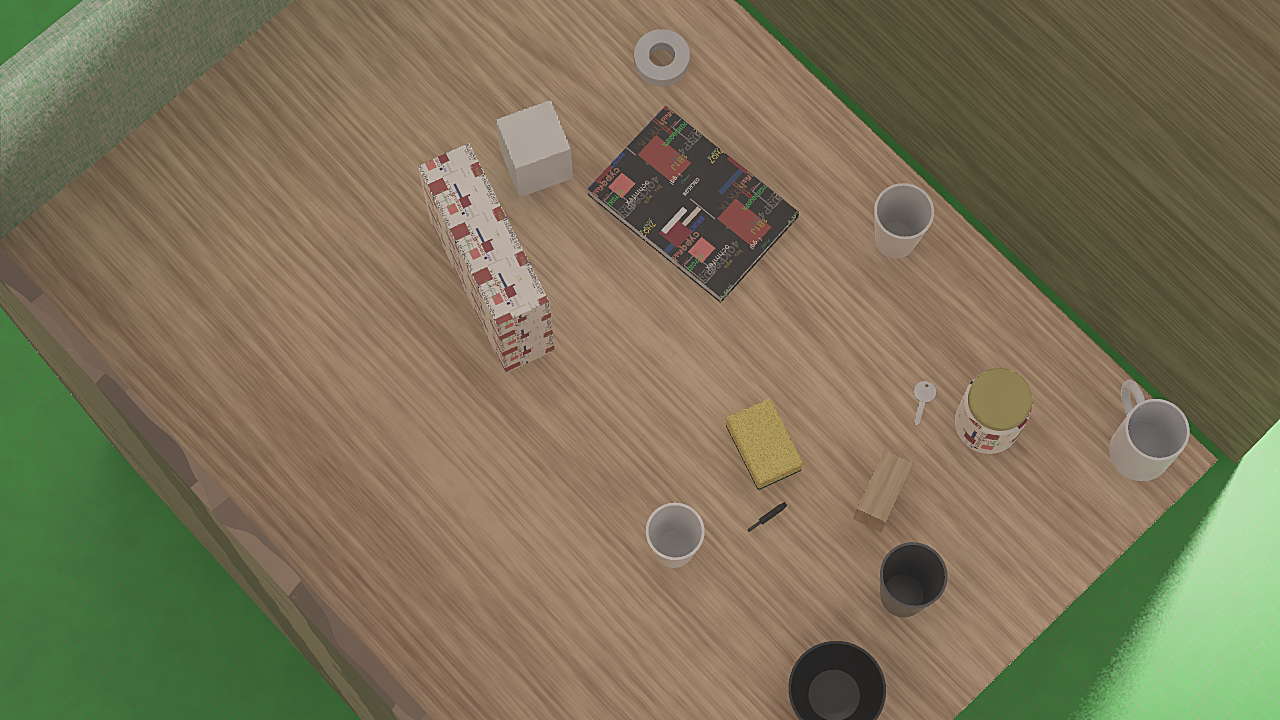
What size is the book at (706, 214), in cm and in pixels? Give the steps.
Physical size ≈ 21.1 cm
Edges: (625, 148), (760, 258)
Apparent size = √((760 - 625)² + (258 - 148)²) = 174 px
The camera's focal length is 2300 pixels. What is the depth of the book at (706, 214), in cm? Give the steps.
Distance = focal length · physical size / apparent size = 2300 · 21.1 / 174 = 278.9 cm
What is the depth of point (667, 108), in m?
2.771
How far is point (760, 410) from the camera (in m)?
2.644
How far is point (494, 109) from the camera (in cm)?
279.0
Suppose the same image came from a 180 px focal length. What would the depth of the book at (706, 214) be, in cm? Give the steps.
Distance = focal length · physical size / apparent size = 180 · 21.1 / 174 = 21.8 cm
